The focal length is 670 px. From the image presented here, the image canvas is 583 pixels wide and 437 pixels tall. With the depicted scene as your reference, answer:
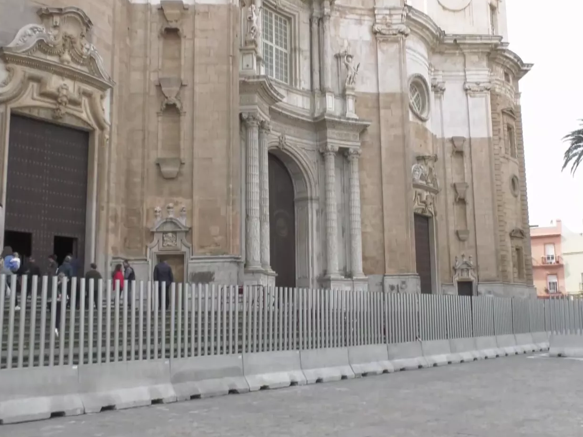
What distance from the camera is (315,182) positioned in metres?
28.0

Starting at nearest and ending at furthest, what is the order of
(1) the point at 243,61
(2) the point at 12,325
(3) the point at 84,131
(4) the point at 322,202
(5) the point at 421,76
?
(2) the point at 12,325 < (3) the point at 84,131 < (1) the point at 243,61 < (4) the point at 322,202 < (5) the point at 421,76

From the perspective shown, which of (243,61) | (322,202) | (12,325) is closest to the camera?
(12,325)

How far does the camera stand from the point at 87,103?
1922 cm

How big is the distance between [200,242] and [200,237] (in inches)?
6.2

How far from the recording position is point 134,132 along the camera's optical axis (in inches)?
811

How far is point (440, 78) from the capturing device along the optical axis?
1467 inches

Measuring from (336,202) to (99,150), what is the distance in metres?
11.5

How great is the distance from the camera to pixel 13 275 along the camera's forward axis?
30.7 feet

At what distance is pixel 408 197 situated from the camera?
29.8m

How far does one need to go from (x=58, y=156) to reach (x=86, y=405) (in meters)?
10.9

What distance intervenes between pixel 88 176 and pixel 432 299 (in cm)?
1032

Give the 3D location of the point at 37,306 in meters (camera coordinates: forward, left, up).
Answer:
(10.13, 3.74, -1.29)

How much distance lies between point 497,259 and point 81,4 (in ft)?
83.0

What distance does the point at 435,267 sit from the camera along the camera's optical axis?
34091mm

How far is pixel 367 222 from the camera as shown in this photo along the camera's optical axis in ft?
95.9

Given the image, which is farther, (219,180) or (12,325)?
(219,180)

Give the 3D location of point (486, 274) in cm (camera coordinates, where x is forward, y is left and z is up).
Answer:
(3579, -1054, -304)

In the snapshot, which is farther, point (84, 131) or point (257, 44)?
point (257, 44)

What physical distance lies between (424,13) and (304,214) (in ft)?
44.5

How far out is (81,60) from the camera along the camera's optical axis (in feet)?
61.7

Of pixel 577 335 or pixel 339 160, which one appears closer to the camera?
pixel 577 335

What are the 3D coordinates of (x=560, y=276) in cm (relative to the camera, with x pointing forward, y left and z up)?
(6918, -2831, -612)
